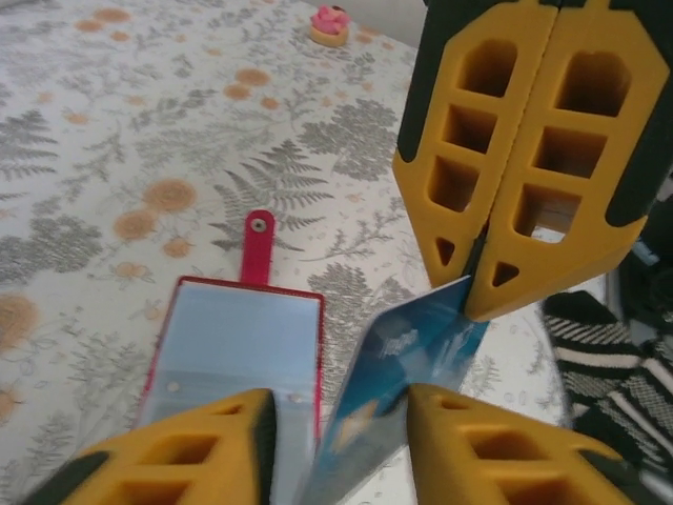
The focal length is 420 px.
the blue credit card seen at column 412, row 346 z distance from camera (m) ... 0.079
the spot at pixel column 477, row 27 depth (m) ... 0.083
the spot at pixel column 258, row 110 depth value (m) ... 0.443
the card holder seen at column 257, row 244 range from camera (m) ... 0.297
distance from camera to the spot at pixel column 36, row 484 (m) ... 0.204
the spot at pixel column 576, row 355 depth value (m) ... 0.313
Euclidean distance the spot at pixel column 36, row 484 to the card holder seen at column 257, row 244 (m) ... 0.179
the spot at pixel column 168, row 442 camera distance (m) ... 0.071
